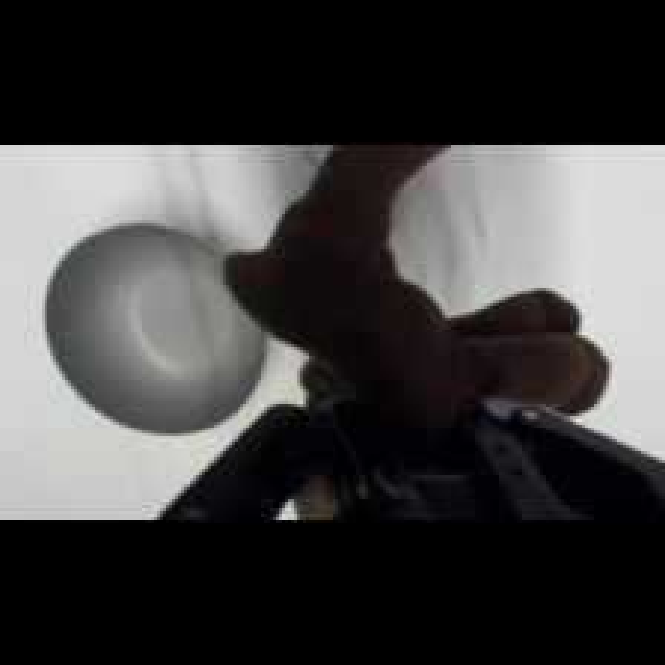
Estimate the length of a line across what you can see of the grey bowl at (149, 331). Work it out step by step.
Physical size ≈ 17.6 cm
Edges: (96, 236), (206, 427)
Size in pixels = √((206 − 96)² + (427 − 236)²) = 220 px
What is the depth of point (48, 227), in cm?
31.8
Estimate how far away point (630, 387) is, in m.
0.353
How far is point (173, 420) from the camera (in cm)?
32.2
